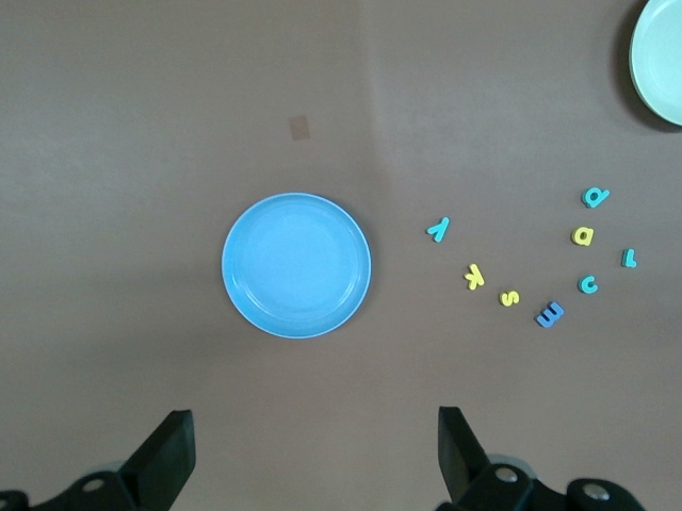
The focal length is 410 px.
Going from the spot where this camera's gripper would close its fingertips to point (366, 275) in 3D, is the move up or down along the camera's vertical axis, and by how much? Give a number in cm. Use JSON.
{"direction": "up", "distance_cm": 4.2}

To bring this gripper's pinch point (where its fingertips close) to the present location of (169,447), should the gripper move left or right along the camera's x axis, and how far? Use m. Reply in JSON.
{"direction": "left", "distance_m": 0.045}

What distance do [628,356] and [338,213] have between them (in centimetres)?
48.1

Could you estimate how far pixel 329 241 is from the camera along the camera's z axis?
564mm

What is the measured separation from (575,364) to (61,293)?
2.456 feet

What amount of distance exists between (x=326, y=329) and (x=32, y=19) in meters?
0.54

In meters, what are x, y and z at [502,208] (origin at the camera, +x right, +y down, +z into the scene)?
(0.218, -0.072, 0.569)

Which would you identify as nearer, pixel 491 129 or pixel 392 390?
pixel 491 129

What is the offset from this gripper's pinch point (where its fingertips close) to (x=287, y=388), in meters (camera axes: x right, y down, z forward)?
(-0.073, 0.125, 0.439)

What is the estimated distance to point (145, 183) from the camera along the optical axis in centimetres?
54.9

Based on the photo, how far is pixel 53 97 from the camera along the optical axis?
0.53 m

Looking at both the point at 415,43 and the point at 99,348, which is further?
the point at 99,348

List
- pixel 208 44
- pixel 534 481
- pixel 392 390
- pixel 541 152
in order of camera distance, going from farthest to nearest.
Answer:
1. pixel 392 390
2. pixel 541 152
3. pixel 208 44
4. pixel 534 481

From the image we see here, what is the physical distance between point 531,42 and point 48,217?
0.68 metres

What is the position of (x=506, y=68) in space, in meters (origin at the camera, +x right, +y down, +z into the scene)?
(0.213, -0.252, 0.538)

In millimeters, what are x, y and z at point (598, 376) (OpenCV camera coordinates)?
(381, 174, 614)

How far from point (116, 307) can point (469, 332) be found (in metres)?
0.50

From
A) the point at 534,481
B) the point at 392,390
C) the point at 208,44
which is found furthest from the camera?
the point at 392,390

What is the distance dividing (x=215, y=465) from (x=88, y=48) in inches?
23.77

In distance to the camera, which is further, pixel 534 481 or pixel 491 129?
pixel 491 129

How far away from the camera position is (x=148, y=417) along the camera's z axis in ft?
1.99

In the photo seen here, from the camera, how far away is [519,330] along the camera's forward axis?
59.9cm

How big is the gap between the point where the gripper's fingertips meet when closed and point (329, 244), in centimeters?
40.9

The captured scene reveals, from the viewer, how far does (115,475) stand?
0.345ft

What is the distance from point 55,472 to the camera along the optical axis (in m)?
0.61

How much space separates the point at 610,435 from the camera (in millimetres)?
630

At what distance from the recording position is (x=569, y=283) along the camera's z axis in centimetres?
58.9
